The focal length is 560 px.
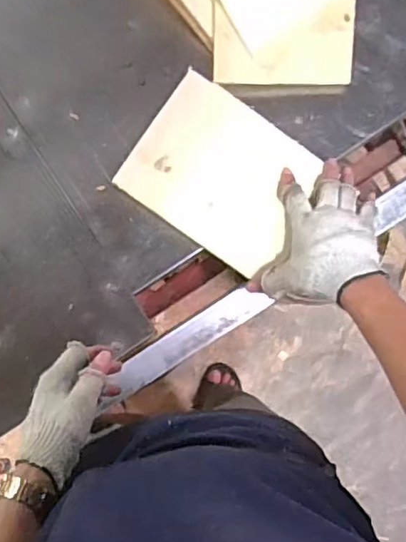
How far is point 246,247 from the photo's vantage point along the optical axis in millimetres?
675

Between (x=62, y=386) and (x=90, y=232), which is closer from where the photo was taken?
(x=62, y=386)

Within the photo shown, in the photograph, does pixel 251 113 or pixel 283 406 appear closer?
pixel 251 113

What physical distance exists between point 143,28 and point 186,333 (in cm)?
36.5

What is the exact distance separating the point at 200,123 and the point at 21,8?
0.853 ft

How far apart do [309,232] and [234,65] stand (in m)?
0.22

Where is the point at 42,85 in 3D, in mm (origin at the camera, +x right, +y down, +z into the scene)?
(-195, -218, 700)

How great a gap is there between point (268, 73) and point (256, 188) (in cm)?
13.4

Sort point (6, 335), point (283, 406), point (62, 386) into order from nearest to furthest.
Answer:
point (62, 386) → point (6, 335) → point (283, 406)

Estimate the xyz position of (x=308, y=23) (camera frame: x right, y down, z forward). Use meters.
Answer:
(0.119, -0.276, 0.689)

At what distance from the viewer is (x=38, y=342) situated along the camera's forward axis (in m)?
0.66

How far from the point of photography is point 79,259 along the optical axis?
67.8 centimetres

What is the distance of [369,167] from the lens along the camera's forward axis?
81.2 cm

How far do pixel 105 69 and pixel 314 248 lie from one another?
334 millimetres

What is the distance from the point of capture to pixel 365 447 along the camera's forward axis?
1321 millimetres

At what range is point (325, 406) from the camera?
1328 millimetres

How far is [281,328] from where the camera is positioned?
4.436ft

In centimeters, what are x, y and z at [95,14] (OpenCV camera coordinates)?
(-13.0, -29.9, 70.7)

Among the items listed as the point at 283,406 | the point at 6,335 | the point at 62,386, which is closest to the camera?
the point at 62,386

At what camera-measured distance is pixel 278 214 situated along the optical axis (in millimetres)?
674

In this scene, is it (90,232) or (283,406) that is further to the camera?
(283,406)

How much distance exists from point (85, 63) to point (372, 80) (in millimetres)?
344

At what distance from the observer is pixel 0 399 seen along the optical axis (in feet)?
2.14
